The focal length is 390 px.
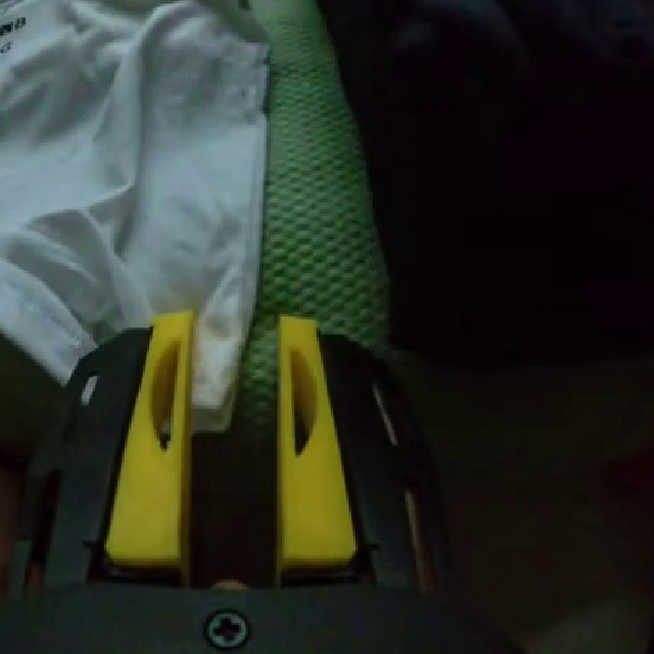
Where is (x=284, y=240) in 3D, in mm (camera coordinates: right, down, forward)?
(-20, -43, 189)

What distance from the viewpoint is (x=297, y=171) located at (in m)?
0.20

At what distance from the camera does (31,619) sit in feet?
0.11

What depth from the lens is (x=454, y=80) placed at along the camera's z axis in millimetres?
106

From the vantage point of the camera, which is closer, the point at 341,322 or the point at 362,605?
the point at 362,605

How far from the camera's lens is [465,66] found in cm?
10.1

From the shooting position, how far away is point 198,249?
17.3 cm

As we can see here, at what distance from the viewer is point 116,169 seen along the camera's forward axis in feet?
0.57

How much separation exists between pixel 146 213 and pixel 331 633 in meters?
0.19

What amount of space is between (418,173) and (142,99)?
6.52 inches

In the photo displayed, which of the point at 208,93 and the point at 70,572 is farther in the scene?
the point at 208,93

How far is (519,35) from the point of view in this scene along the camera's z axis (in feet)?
0.29

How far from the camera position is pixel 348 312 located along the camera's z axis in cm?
18.4

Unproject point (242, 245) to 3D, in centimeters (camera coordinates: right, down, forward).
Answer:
(-3.8, -3.8, 17.6)

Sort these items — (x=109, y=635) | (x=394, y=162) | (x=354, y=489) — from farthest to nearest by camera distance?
(x=394, y=162), (x=354, y=489), (x=109, y=635)

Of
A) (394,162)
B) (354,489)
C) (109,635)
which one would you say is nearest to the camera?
(109,635)

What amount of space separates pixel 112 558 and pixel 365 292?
15.6 centimetres

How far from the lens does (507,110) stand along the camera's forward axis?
0.324ft

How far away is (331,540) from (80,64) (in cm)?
30.5

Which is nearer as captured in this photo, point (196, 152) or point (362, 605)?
point (362, 605)

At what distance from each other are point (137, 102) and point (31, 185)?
77mm

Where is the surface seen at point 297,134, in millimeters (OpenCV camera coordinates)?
(-14, -110, 210)
